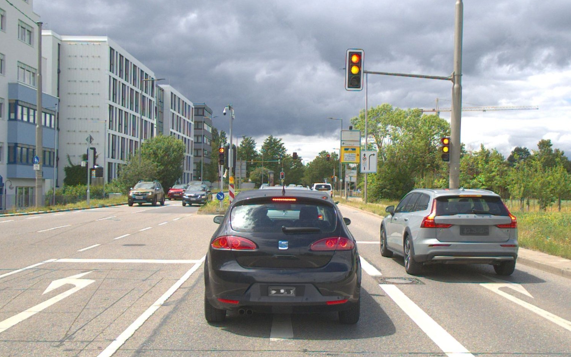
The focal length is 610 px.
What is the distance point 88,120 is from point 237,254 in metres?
76.1

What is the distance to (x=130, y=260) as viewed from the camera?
40.6 feet

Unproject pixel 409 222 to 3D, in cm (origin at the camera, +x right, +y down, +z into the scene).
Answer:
(222, 75, 1096)

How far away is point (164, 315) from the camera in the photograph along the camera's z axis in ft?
23.7

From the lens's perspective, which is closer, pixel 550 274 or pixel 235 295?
pixel 235 295

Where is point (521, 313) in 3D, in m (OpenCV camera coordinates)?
(2.86, 1.56, 7.38)

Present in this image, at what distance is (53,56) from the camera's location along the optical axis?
75.6m

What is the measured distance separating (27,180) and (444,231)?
5558 cm

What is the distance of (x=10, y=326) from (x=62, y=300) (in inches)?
56.3

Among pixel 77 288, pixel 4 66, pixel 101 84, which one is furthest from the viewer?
pixel 101 84

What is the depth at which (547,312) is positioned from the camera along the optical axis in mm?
7425

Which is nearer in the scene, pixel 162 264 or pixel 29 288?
pixel 29 288

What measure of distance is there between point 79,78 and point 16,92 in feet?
78.3

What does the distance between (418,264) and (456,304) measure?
2578 millimetres

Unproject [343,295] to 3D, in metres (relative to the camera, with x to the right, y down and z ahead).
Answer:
(0.60, 1.15, 6.31)

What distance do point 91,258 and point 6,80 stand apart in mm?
47439

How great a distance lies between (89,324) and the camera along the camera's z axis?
22.5 ft

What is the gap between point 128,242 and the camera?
623 inches

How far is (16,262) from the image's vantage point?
1219 cm

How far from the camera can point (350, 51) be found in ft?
71.5

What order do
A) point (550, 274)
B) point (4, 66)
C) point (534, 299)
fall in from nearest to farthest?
point (534, 299) < point (550, 274) < point (4, 66)

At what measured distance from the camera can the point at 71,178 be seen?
7759cm

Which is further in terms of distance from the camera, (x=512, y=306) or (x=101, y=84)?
(x=101, y=84)
